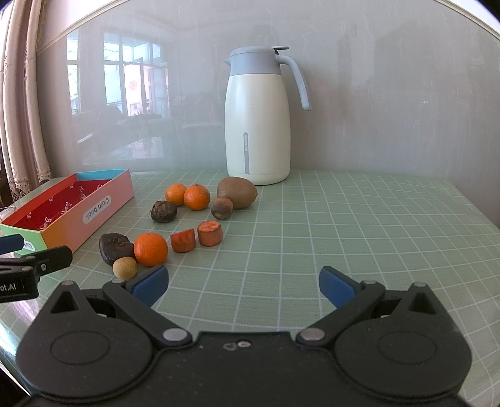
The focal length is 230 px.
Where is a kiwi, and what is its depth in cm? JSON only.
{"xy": [237, 188], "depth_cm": 34.7}
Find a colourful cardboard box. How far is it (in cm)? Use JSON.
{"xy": [75, 207], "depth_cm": 26.9}
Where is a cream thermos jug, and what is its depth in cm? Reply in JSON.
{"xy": [257, 112], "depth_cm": 38.5}
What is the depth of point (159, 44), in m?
0.454
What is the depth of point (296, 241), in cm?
28.3
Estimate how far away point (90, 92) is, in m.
0.534
